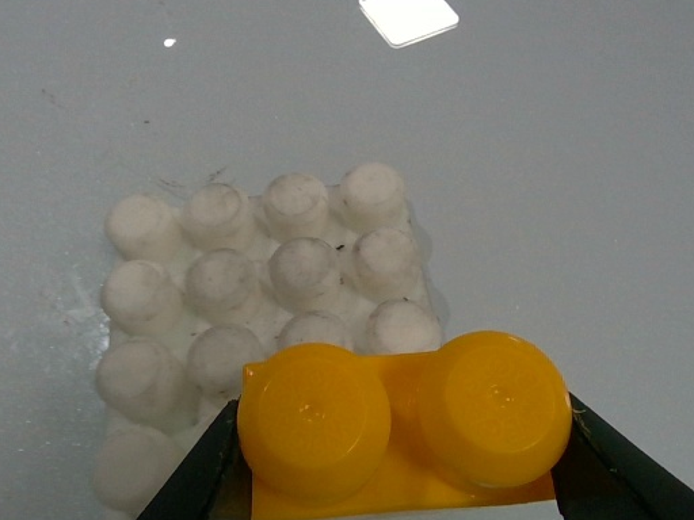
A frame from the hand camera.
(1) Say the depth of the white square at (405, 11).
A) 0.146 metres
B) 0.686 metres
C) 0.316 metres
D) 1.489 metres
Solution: C
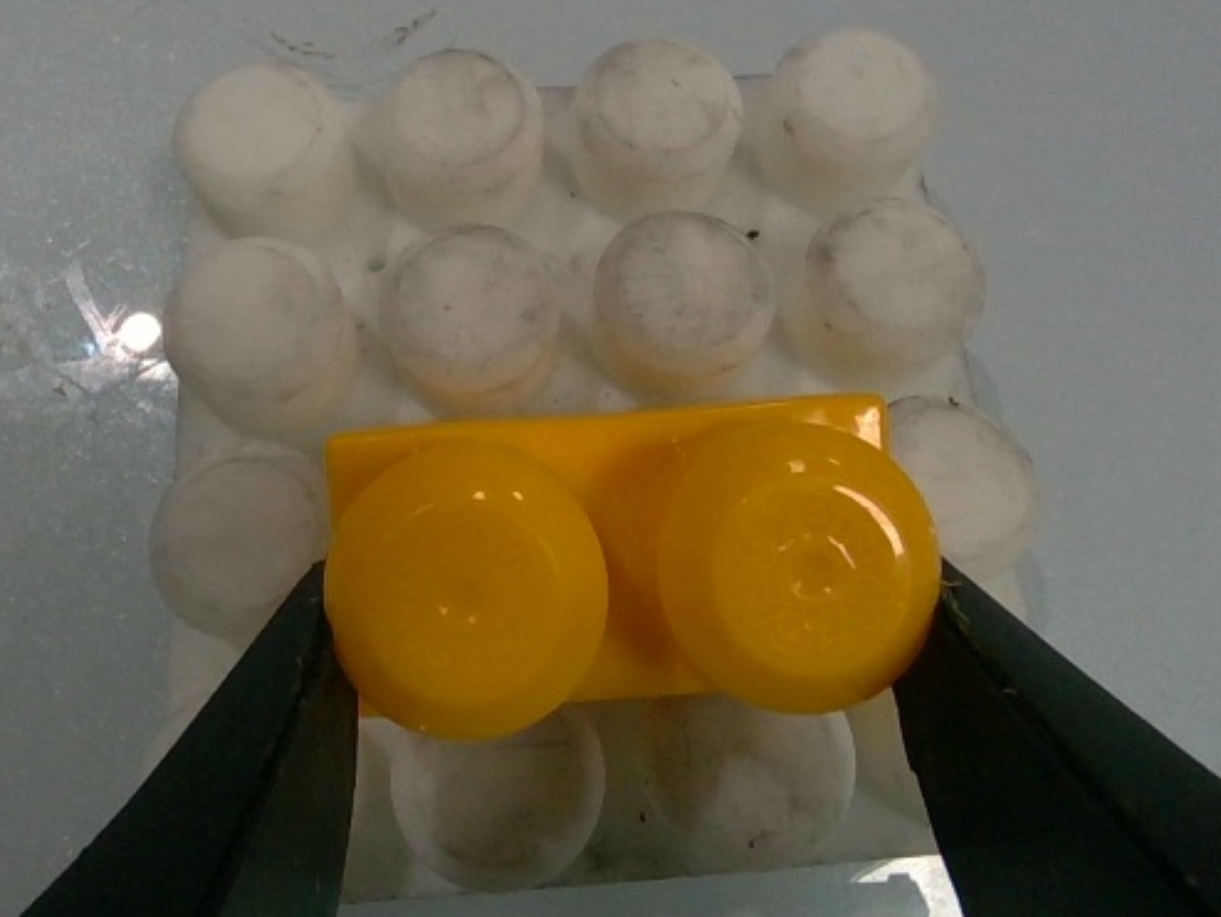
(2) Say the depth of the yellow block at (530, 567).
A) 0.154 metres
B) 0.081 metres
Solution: B
